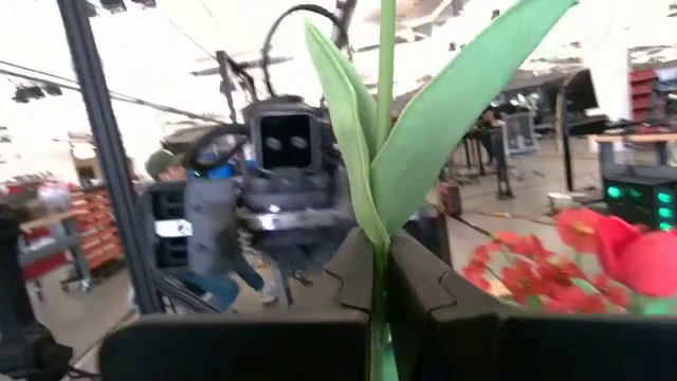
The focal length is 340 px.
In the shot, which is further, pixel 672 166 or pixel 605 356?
pixel 672 166

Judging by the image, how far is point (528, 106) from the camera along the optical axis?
198.84 inches

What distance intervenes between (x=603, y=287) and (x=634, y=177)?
12.101ft

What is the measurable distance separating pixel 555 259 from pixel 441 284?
269mm

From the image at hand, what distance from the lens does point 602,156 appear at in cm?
344.8

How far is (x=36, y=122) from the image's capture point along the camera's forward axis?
4.10m

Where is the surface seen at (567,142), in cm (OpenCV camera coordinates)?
(260.1, -49.9, 383.0)

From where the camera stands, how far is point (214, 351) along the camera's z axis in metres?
0.03

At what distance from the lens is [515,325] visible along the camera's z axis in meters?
0.04

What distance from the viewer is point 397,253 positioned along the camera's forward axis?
0.08m

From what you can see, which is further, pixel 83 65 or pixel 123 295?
pixel 123 295

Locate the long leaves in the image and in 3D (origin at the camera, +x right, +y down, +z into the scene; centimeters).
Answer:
[423,118], at (2.3, -1.8, 9.2)

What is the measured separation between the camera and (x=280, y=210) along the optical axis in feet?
0.71

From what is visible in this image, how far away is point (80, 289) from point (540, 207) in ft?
19.06

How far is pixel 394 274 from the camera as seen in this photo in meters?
0.08

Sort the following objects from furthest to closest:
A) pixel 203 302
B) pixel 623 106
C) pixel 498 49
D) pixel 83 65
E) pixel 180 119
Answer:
1. pixel 180 119
2. pixel 623 106
3. pixel 203 302
4. pixel 83 65
5. pixel 498 49

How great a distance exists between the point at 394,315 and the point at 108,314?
13.837 feet

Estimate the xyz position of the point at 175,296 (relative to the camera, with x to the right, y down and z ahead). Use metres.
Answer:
(-0.306, 0.209, 0.647)
